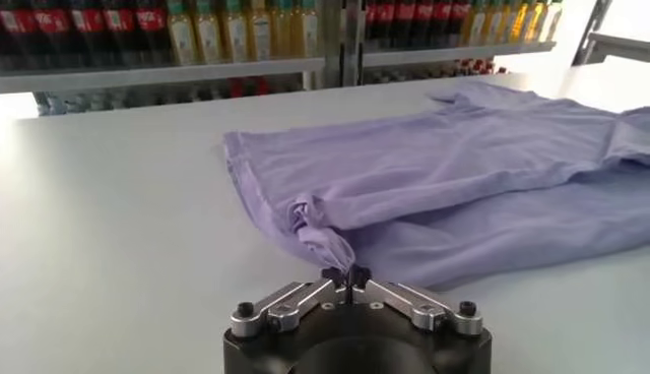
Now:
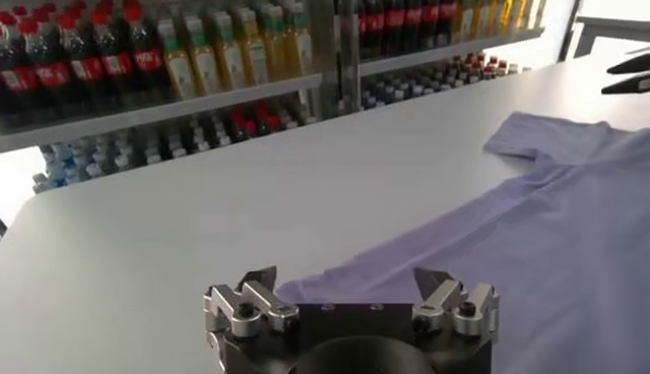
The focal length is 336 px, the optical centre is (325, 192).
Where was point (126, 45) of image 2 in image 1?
[130, 2]
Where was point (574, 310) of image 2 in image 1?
[516, 273]
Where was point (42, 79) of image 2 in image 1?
[40, 25]
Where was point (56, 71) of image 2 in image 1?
[55, 18]
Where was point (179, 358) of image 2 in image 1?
[100, 271]
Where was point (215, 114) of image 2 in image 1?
[215, 88]
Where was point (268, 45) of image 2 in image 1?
[274, 21]
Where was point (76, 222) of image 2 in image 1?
[37, 147]
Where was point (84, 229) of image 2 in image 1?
[43, 154]
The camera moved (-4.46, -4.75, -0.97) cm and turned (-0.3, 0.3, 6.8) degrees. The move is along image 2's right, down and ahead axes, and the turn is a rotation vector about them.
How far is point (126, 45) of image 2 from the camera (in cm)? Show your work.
Match in image 1: (130, 2)
Lens distortion: small
Corrected for the turn = (130, 2) rotated by (0.3, -0.3, -6.8) degrees = (106, 24)
Parallax in y = 24 − 45 = -21 px
Pixels from centre = 24 − 192 = -168 px
Depth = (focal length × move down − pixels from centre × move ahead) ÷ parallax = (336 × (-4.75) − (-168) × (-0.97)) ÷ (-21) = (-1596 − 162.96) ÷ (-21) = -1758.96 ÷ (-21) = 83.8 cm
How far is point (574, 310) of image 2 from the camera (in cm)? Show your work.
Match in image 1: (516, 273)
Lens distortion: small
Corrected for the turn = (516, 273) rotated by (0.3, -0.3, -6.8) degrees = (522, 248)
Parallax in y = 248 − 310 = -62 px
Pixels from centre = 248 − 192 = 56 px
Depth = (focal length × move down − pixels from centre × move ahead) ÷ parallax = (336 × (-4.75) − 56 × (-0.97)) ÷ (-62) = (-1596 − (-54.32)) ÷ (-62) = -1541.68 ÷ (-62) = 24.9 cm
